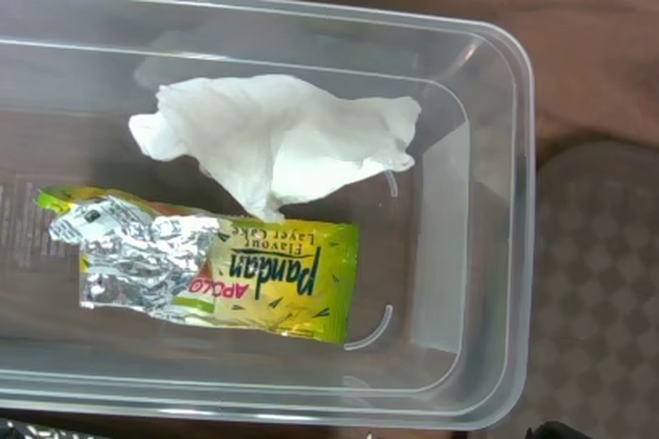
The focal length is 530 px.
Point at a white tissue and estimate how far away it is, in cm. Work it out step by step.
Pixel: (286, 142)
Endpoints: (132, 130), (412, 165)
Size in pixels = √((412 − 132)² + (165 − 130)²) = 282 px
Real size ≈ 11.7 cm
Depth = focal length × real size ÷ size in pixels = 530 × 11.7 ÷ 282 = 22.0 cm
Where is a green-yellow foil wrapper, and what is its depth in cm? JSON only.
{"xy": [272, 283], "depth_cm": 24.1}
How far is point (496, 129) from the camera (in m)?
0.18
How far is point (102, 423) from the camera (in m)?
0.25
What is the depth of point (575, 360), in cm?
26.1
